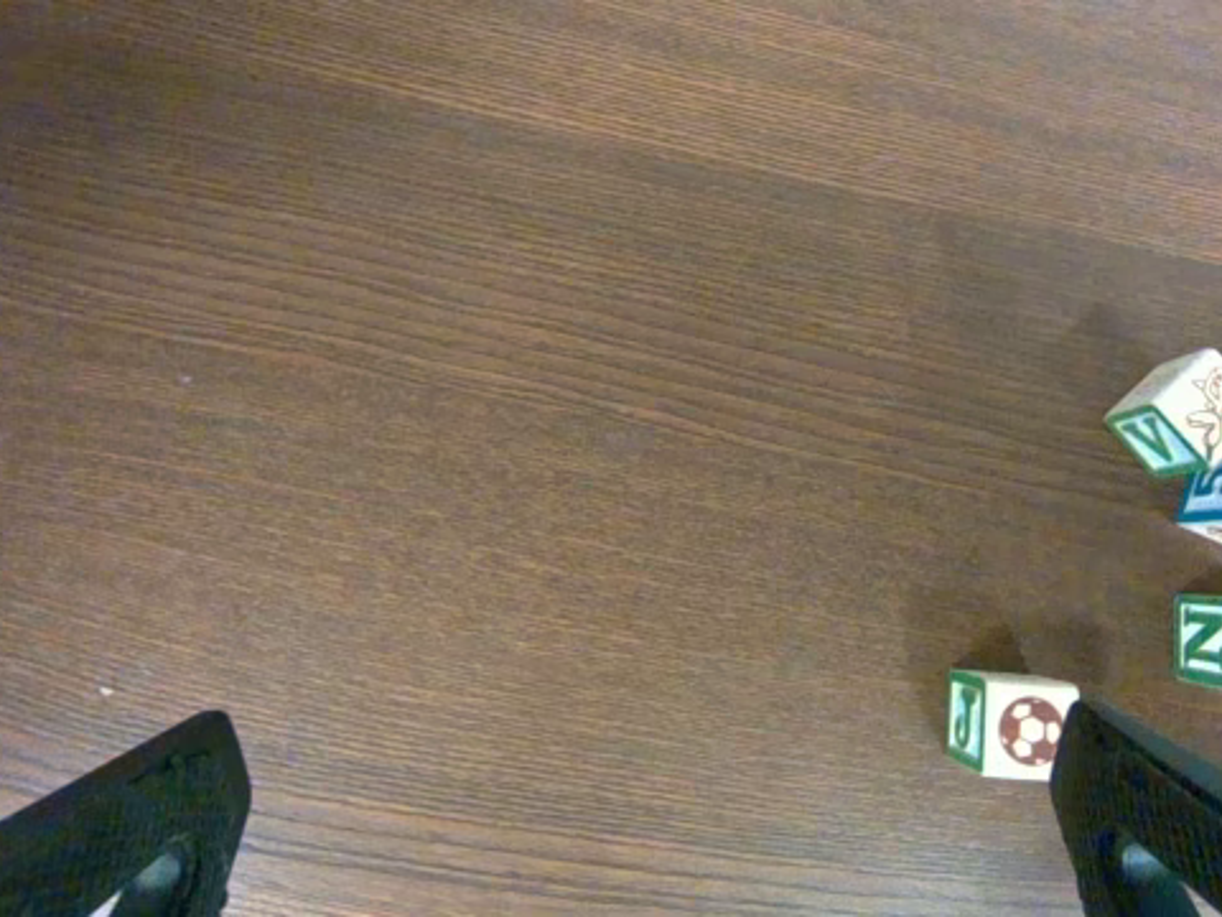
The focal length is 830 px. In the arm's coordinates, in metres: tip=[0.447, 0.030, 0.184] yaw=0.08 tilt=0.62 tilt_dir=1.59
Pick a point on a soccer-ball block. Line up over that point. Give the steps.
Soccer-ball block: at (1006, 709)
Where the gripper would land: (627, 651)
Gap right in the picture ~ 0.119 m
Gap up in the picture ~ -0.017 m
Picture right, in the arm's axes = (cos(yaw), sin(yaw)) = (cos(0.08), sin(0.08)) = (0.997, 0.080)
Picture up, in the arm's axes = (-sin(yaw), cos(yaw)) = (-0.080, 0.997)
Move = gap right * picture right + gap up * picture up = 0.119 * (0.997, 0.080) + (-0.017) * (-0.080, 0.997) = (0.120, -0.007) m
Goal = tip + move = (0.447, 0.030) + (0.120, -0.007) = (0.567, 0.023) m
Distance to move = sqrt(0.120**2 + (-0.007)**2) = 0.120 m
Lined up to begin with (within 0.02 m)? 0.120 >= 0.02, so no
